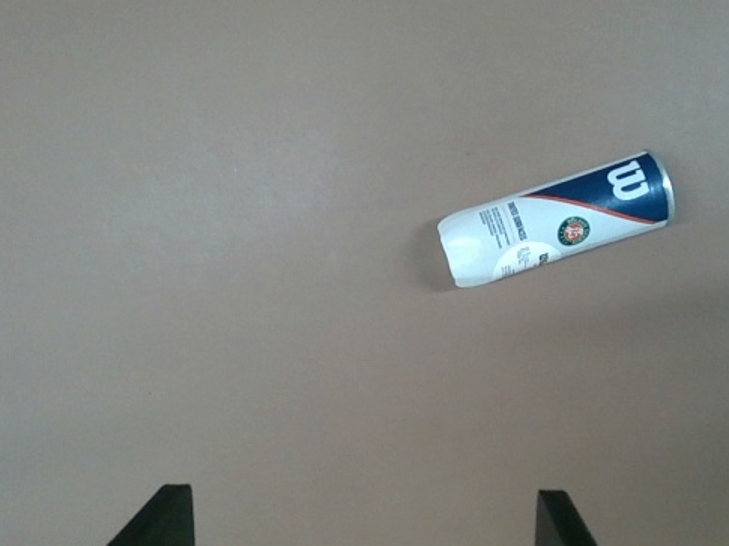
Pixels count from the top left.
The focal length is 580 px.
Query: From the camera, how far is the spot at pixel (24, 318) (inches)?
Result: 27.0 inches
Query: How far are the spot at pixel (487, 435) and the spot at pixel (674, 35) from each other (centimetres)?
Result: 45.1 centimetres
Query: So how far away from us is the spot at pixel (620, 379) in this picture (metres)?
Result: 0.603 metres
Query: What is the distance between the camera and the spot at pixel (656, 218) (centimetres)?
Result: 52.1 centimetres
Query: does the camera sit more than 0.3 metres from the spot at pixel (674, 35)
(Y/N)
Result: Y
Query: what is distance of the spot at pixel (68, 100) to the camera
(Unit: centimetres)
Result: 65.0 centimetres
